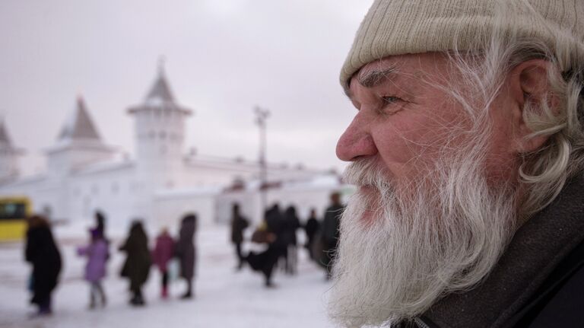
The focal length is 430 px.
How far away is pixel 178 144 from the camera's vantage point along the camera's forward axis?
3152cm

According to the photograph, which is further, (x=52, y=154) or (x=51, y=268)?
(x=52, y=154)

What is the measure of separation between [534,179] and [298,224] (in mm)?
7391

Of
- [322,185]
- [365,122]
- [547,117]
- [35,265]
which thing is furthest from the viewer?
[322,185]

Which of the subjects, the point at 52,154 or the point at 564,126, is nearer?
the point at 564,126

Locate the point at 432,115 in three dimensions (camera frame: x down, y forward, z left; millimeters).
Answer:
(-79, 690, -227)

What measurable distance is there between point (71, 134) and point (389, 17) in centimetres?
4127

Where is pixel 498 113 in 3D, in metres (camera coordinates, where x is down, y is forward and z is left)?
(-0.08, 0.67, -0.32)

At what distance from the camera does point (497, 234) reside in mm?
626

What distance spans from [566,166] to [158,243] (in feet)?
21.5

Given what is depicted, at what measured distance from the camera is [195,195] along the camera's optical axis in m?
26.2

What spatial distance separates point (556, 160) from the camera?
0.63m

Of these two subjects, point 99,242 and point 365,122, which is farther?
point 99,242

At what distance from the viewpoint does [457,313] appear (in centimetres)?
60

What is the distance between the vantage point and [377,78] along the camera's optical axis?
2.40 feet

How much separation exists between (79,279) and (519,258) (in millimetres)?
9190

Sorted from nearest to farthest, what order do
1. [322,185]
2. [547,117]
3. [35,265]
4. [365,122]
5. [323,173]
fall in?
[547,117] < [365,122] < [35,265] < [322,185] < [323,173]

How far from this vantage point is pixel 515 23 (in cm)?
65

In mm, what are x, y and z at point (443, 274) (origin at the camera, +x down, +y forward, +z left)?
(167, 648, -230)

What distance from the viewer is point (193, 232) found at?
6445 mm

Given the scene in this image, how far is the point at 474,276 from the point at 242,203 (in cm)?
2557

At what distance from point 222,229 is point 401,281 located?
23622 mm

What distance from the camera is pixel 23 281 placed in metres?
8.09
